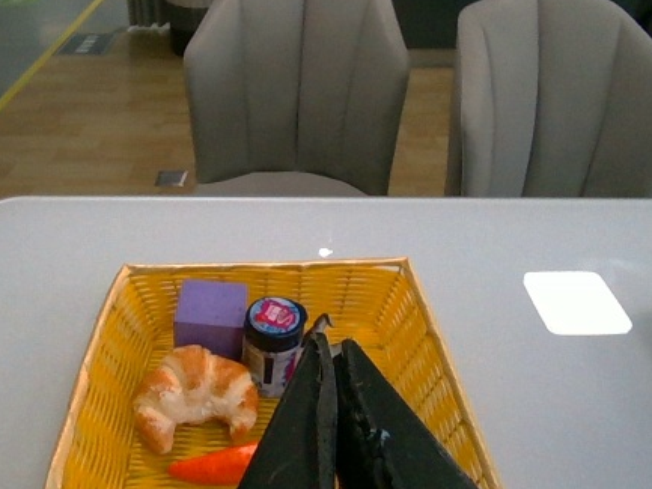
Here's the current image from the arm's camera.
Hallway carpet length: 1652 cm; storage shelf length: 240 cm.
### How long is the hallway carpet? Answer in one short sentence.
The hallway carpet is 1652 cm long.

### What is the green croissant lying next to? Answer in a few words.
The croissant is golden brown, not green.

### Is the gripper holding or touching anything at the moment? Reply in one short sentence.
It's reaching over the basket, but I can't tell whether it's holding or touching anything.

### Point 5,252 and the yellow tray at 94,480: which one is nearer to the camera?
The yellow tray at 94,480 is nearer the lens.

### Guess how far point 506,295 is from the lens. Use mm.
I'd say 664 mm.

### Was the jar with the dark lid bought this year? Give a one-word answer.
Unknown

